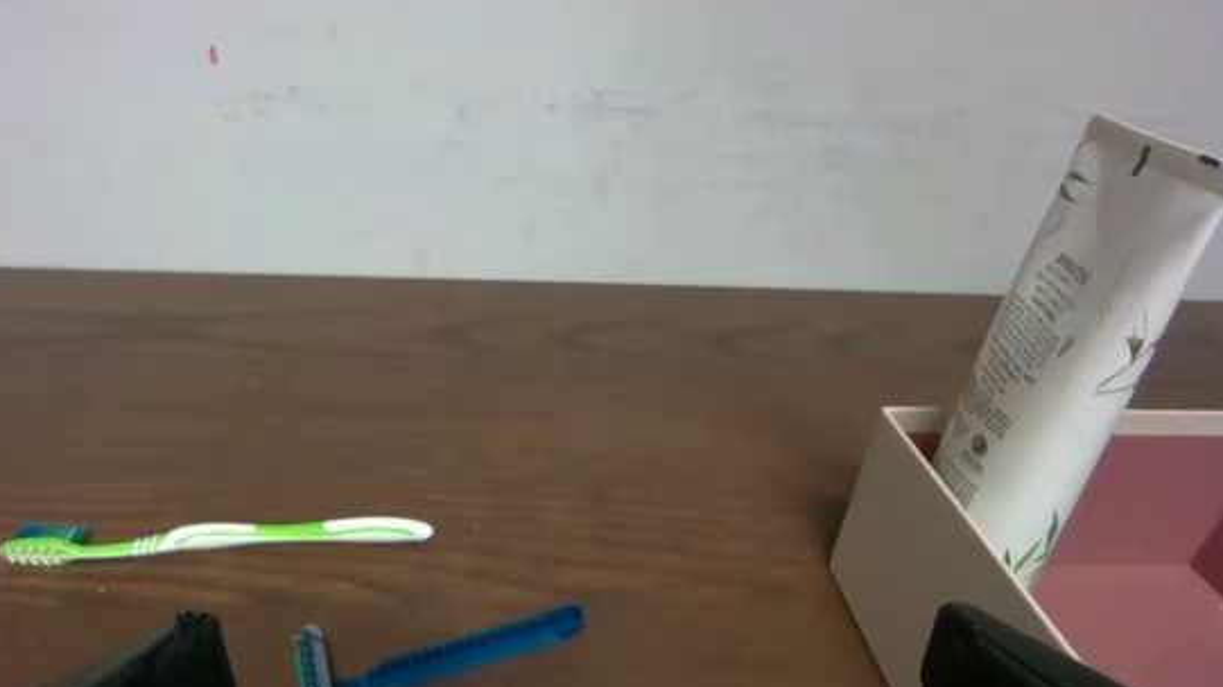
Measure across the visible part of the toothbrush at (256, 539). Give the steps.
Physical size ≈ 19.2 cm
Edges: (0, 545), (430, 536)
Size in pixels = sqrt((430 - 0)^2 + (545 - 536)^2) = 430 px
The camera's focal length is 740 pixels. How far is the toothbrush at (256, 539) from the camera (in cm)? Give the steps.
Depth = focal length * physical size / size in pixels = 740 * 19.2 / 430 = 33.0 cm
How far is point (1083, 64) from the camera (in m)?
0.557
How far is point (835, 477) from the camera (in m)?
0.414
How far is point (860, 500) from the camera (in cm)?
32.4
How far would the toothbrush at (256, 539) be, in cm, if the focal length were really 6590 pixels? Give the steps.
Depth = focal length * physical size / size in pixels = 6590 * 19.2 / 430 = 294.3 cm
